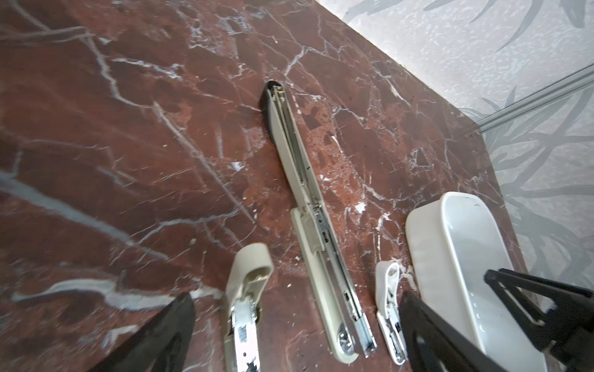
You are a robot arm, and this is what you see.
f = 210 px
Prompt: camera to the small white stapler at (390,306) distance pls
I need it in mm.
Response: 242 millimetres

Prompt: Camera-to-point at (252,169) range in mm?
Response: 225 millimetres

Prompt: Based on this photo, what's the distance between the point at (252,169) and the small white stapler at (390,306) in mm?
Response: 216 millimetres

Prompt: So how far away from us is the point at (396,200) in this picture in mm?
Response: 336 millimetres

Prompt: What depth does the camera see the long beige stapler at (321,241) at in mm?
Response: 206 millimetres

